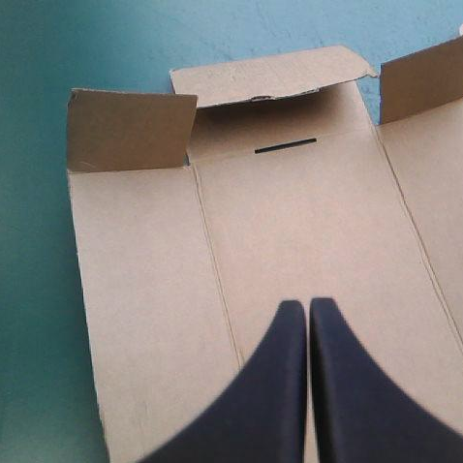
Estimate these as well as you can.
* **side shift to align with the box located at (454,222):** Right: 14 centimeters
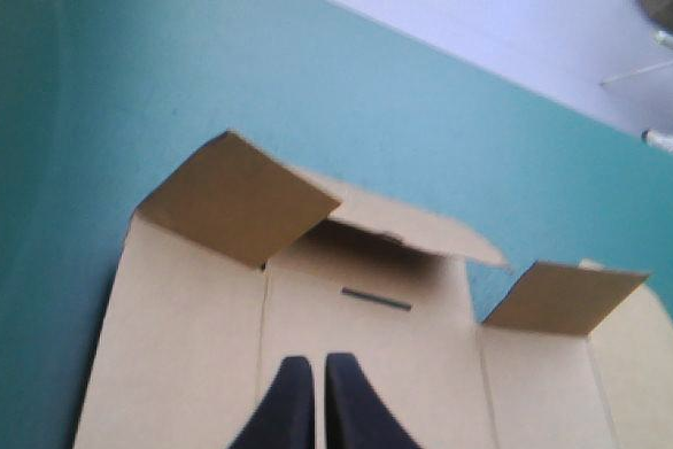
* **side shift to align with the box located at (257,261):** Left: 4 centimeters
